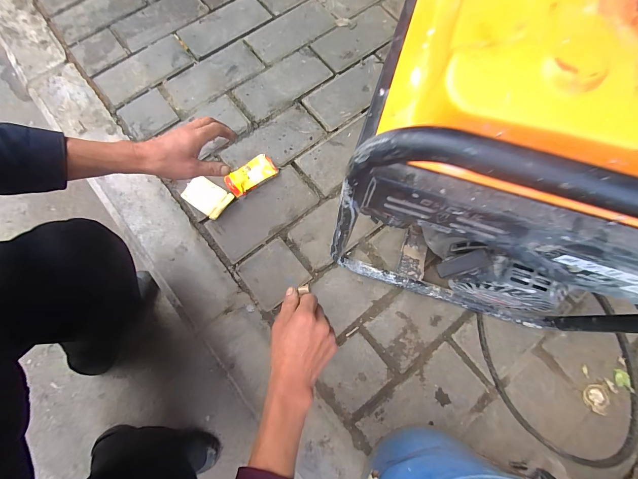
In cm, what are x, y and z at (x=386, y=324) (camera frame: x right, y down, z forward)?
(13.6, 17.2, 59.5)

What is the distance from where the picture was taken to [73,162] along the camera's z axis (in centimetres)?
40.6

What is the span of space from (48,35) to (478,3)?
1159 mm

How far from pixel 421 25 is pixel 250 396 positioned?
2.054 feet

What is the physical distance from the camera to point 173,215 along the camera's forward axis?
67.0cm

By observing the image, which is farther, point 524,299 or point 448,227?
point 524,299

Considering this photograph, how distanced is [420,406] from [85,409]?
0.79m

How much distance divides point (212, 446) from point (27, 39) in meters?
1.22

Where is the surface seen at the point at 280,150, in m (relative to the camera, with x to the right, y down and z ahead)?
(-0.093, -0.214, 0.709)

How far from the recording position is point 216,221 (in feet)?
2.18

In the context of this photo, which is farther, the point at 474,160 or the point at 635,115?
the point at 635,115

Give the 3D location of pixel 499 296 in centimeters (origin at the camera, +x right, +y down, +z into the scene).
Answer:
(26.3, 8.2, 43.0)

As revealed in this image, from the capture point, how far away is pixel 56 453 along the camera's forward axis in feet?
2.26

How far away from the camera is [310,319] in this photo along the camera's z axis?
0.39 metres

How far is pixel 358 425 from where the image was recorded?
0.55m

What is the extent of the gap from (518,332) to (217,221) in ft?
2.21

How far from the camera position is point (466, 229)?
295mm

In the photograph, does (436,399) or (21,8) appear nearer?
(436,399)

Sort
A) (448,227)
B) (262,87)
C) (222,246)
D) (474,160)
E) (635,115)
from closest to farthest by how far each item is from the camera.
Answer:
(474,160) → (635,115) → (448,227) → (222,246) → (262,87)

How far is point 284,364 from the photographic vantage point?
0.37 meters

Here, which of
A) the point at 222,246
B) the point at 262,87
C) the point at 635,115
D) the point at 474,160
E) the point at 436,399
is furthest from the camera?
the point at 262,87

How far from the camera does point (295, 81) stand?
0.76 metres

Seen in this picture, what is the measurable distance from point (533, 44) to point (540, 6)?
1.74 inches
